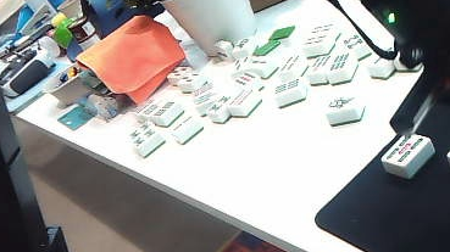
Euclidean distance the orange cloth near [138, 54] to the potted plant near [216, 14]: 165 millimetres.
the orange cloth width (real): 154 millimetres.
